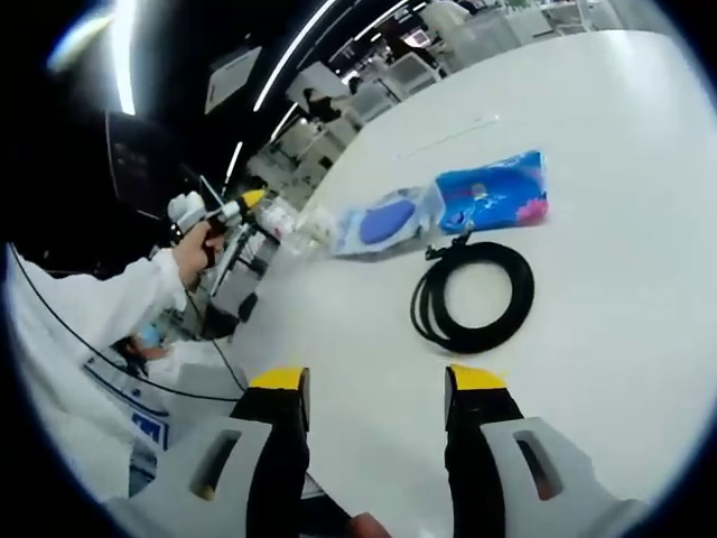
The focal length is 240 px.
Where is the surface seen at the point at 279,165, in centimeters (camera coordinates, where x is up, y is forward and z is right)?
(204.8, 443.0, -192.3)

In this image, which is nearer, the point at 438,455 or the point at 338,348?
the point at 438,455

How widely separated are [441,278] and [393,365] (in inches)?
3.74

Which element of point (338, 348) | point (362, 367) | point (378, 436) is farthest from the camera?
point (338, 348)

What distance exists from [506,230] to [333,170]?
0.837m

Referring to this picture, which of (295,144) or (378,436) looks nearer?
(378,436)

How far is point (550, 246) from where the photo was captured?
0.159 meters

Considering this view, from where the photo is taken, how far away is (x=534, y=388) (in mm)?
114

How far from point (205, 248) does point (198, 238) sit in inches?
1.15

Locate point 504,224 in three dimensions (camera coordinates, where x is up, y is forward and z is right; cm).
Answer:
(3.7, 20.5, 13.1)

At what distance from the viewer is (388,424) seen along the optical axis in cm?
17.4

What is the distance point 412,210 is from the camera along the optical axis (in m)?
0.319

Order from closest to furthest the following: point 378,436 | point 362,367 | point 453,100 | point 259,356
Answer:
point 378,436 → point 362,367 → point 259,356 → point 453,100

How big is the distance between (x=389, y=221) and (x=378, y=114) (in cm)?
296.4

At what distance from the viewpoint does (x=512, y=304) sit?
0.511 feet

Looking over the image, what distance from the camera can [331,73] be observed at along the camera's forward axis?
3.627 m

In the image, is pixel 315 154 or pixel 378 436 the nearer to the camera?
pixel 378 436

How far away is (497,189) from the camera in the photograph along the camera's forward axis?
0.223m

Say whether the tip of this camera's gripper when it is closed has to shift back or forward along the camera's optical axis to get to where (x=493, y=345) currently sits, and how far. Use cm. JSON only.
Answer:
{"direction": "forward", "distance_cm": 2.6}

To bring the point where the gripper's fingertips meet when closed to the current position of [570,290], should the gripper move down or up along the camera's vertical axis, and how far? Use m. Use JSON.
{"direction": "up", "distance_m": 0.034}

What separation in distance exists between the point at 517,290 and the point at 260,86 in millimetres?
5068

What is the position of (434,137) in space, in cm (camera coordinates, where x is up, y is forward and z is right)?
(26.1, 43.4, 13.1)

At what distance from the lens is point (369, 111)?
103.08 inches

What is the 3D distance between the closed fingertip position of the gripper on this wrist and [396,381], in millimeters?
89

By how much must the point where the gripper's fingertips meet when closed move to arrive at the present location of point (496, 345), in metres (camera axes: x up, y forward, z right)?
(-0.007, 0.025, 0.083)

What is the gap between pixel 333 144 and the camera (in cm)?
404.1

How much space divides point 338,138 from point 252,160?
2.133 metres
